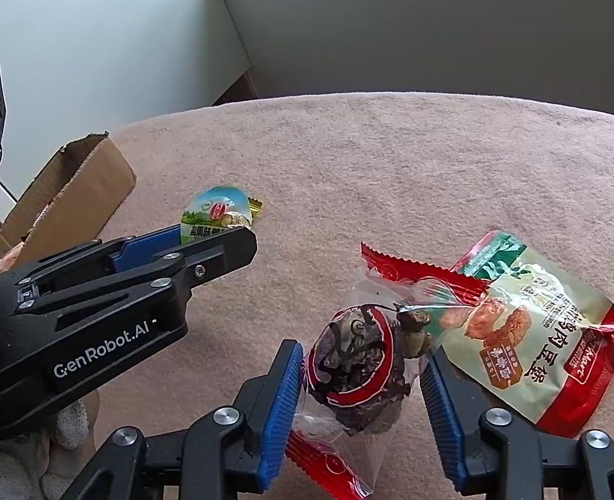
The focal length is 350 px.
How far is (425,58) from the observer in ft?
1.982

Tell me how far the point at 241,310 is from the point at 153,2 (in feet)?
2.136

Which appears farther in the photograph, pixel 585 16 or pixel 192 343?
pixel 585 16

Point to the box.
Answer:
[74, 199]

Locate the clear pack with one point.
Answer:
(356, 363)

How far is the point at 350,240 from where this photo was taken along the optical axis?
0.645 feet

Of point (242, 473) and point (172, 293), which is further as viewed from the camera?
point (172, 293)

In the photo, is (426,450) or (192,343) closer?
(426,450)

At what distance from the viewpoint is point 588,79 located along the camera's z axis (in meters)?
0.453

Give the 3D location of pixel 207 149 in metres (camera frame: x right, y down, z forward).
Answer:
(-0.096, -0.095, 0.314)

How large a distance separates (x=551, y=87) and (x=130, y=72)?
80.5 cm

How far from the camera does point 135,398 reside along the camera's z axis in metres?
0.177

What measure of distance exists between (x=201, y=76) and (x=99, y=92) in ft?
0.842

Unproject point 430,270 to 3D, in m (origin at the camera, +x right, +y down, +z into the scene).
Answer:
(0.041, 0.007, 0.112)

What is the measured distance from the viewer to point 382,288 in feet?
0.382

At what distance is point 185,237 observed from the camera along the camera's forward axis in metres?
0.175

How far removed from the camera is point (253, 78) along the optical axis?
2.679 feet

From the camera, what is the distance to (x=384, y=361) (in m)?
0.096

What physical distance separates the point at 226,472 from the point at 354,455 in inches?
2.06
